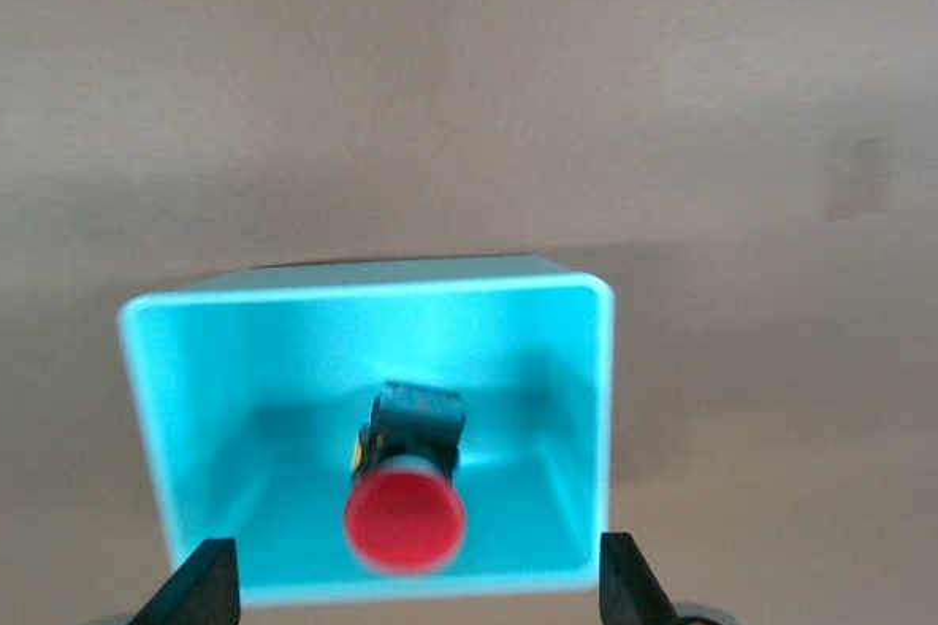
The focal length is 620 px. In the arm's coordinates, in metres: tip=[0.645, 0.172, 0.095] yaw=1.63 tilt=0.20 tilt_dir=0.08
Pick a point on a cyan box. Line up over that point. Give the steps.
Cyan box: pixel (171, 406)
Spot straight below the gripper: (428, 485)
Offset right in the image: about -0.084 m
Offset up in the image: about 0.022 m
Image right, in the arm's axes = (cos(yaw), sin(yaw)) = (cos(1.63), sin(1.63)) = (-0.059, 0.998)
Image up, in the arm's axes = (-sin(yaw), cos(yaw)) = (-0.998, -0.059)
Move = offset right * image right + offset up * image up = -0.084 * (-0.059, 0.998) + 0.022 * (-0.998, -0.059) = (-0.017, -0.085) m
New position = tip + move = (0.645, 0.172) + (-0.017, -0.085) = (0.628, 0.087) m
Distance to move = sqrt((-0.017)^2 + (-0.085)^2) = 0.087 m
Lined up already (within 0.02 m)? 0.087 >= 0.02, so no
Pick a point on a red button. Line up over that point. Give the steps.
Red button: pixel (406, 514)
Spot straight below the gripper: (428, 485)
Offset right in the image: about -0.007 m
Offset up in the image: about -0.009 m
Image right, in the arm's axes = (cos(yaw), sin(yaw)) = (cos(1.63), sin(1.63)) = (-0.059, 0.998)
Image up, in the arm's axes = (-sin(yaw), cos(yaw)) = (-0.998, -0.059)
Move = offset right * image right + offset up * image up = -0.007 * (-0.059, 0.998) + (-0.009) * (-0.998, -0.059) = (0.009, -0.006) m
New position = tip + move = (0.645, 0.172) + (0.009, -0.006) = (0.654, 0.166) m
Distance to move = sqrt(0.009^2 + (-0.006)^2) = 0.011 m
Lined up already (within 0.02 m)? 0.011 < 0.02, so yes
